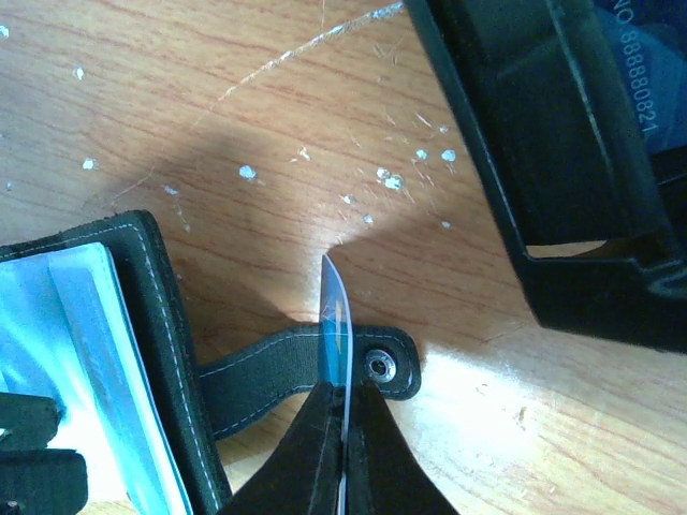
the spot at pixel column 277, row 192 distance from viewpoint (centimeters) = 12
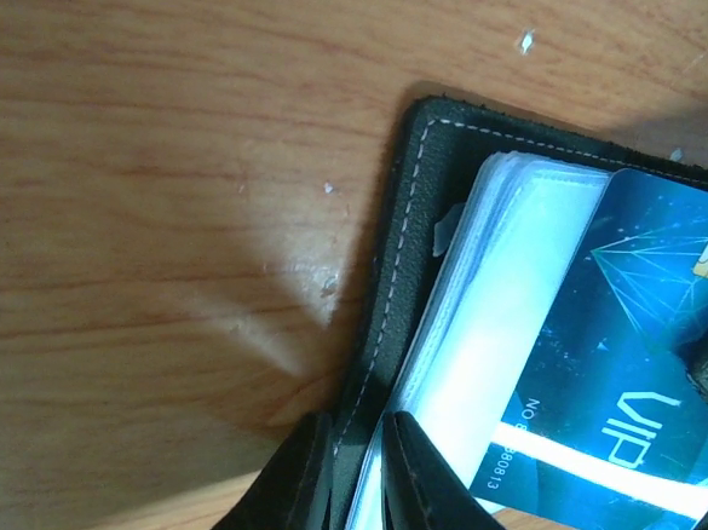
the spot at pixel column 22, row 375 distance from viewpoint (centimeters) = 6
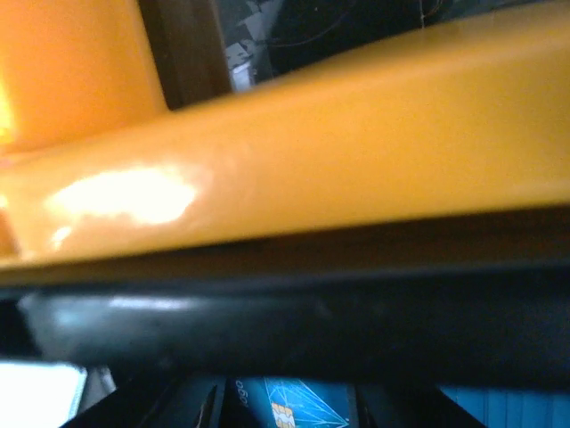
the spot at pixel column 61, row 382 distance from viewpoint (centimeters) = 16
